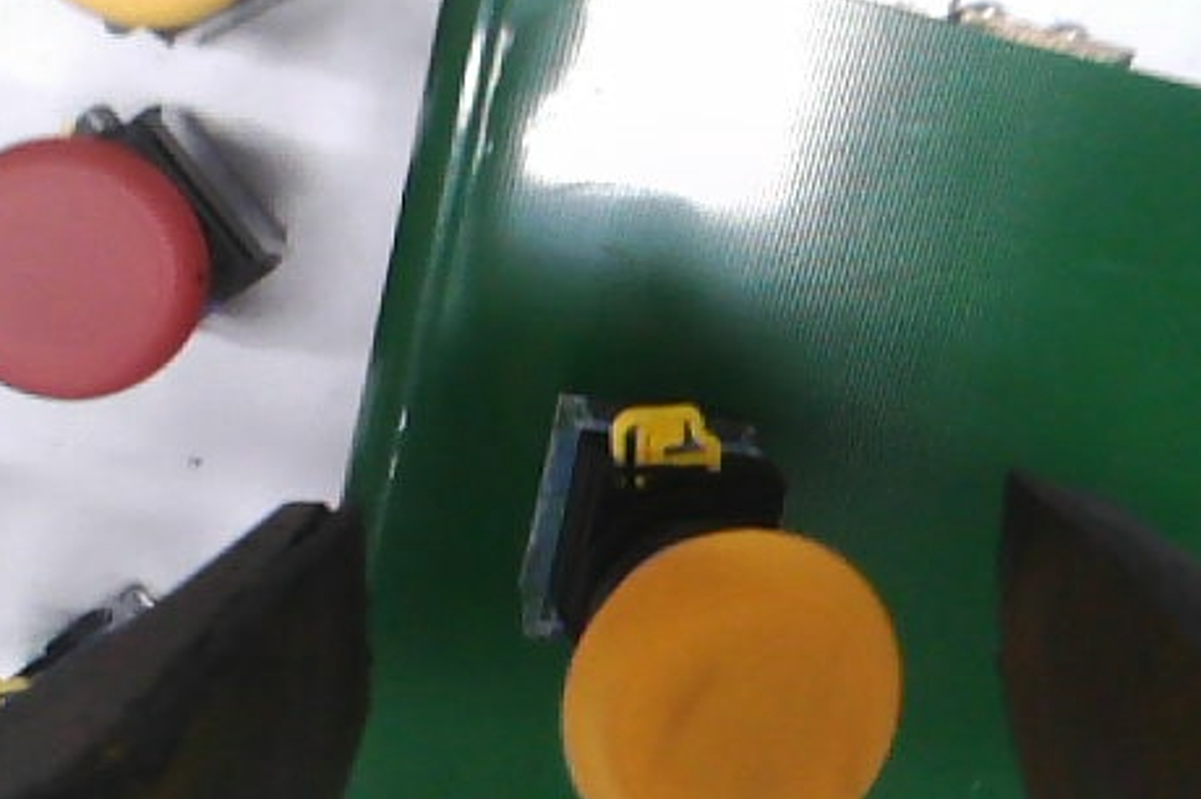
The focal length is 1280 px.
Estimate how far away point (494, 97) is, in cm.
19.8
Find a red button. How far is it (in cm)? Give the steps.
Pixel: (66, 262)
Endpoints: (67, 139), (67, 398)
Size in the image = 398 - 139 = 259 px
Physical size ≈ 3.8 cm
Distance = focal length × physical size / size in the image = 1280 × 3.8 / 259 = 18.8 cm
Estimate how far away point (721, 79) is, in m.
0.20
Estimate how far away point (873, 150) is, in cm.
20.9
